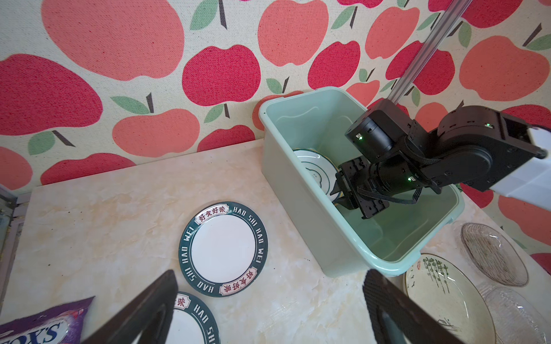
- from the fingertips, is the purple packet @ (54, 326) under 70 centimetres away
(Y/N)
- Y
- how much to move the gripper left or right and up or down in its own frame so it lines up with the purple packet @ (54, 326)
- 32.2 centimetres left and 24.0 centimetres down
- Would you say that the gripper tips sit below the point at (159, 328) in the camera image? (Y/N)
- N
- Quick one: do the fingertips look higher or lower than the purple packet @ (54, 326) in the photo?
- higher
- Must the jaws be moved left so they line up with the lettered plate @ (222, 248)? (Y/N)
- Y
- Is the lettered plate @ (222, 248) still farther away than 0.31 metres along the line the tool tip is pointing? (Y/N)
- N
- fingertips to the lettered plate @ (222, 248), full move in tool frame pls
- 10.0 centimetres left, 24.1 centimetres down and 23.6 centimetres forward
